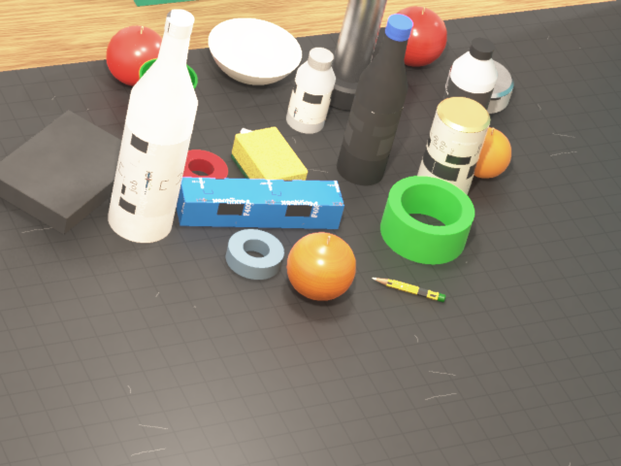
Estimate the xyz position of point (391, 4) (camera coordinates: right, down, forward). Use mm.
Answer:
(145, -409, 4364)

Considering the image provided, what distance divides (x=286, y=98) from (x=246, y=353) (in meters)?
0.473

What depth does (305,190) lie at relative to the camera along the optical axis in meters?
2.906

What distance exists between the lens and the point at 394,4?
436.5 cm

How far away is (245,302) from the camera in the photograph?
2798 millimetres

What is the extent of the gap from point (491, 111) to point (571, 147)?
112 mm

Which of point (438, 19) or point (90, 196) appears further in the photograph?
point (438, 19)

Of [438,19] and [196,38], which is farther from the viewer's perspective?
[196,38]

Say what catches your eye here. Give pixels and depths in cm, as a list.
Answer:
- can (455, 142): 293.2 cm
- box (61, 172): 286.4 cm

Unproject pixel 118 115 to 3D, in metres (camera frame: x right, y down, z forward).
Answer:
(-0.236, -0.145, 3.005)

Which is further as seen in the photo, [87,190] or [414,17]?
[414,17]

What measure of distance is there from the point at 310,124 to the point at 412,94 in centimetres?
17.9

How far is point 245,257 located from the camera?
282.7 centimetres

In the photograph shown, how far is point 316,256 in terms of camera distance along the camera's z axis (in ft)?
9.113

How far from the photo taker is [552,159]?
3.108 metres

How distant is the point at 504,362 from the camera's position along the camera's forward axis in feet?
9.212

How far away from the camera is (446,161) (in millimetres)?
2954

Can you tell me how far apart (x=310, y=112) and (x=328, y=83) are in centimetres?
4.6
